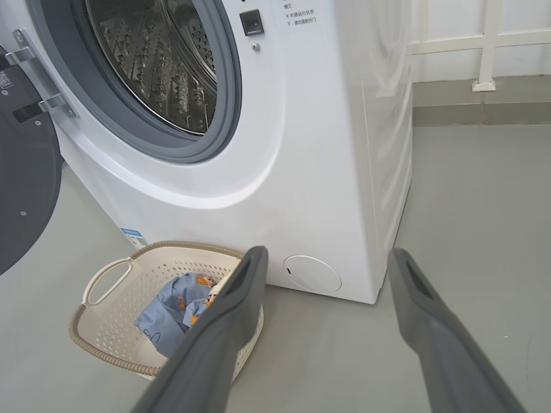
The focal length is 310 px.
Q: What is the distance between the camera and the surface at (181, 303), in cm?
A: 54.7
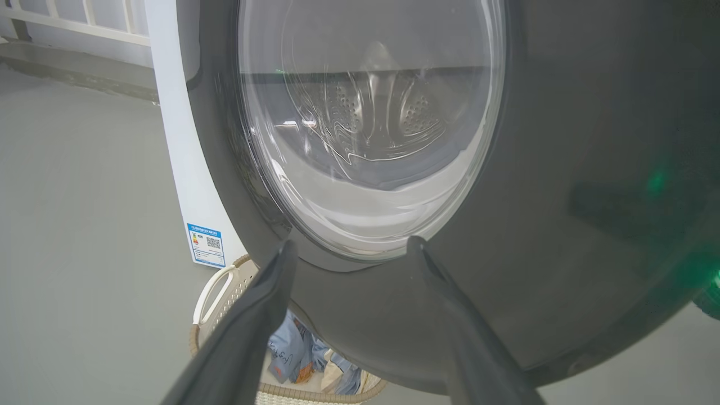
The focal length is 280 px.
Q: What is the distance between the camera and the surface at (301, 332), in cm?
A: 44.0
